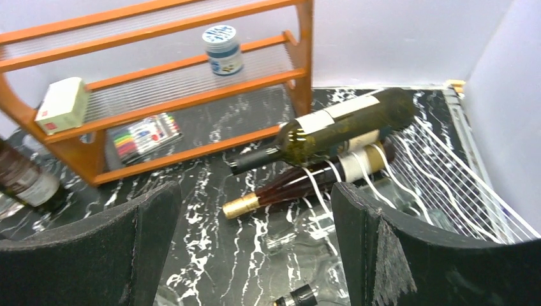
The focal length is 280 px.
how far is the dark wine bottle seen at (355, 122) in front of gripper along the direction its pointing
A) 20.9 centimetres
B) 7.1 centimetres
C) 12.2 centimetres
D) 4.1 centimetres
A
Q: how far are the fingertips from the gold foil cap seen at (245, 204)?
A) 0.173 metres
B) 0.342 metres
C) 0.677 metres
B
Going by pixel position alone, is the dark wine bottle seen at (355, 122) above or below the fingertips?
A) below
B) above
B
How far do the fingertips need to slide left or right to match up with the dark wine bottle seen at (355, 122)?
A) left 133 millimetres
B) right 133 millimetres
B
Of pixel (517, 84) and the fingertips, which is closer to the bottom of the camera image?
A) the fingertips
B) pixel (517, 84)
A
